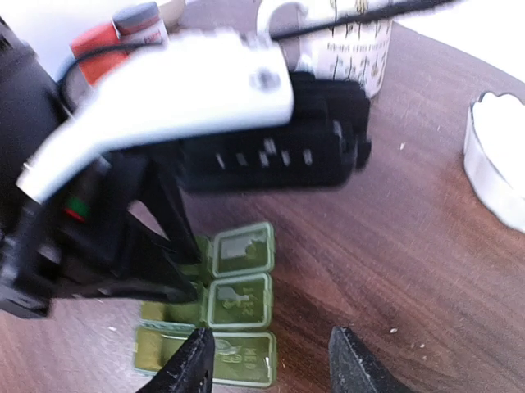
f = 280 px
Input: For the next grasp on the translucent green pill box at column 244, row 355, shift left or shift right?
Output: left
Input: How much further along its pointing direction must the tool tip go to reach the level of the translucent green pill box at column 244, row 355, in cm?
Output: 1.8
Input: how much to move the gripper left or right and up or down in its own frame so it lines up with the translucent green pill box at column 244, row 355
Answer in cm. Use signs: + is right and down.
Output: -1.3, 3.6
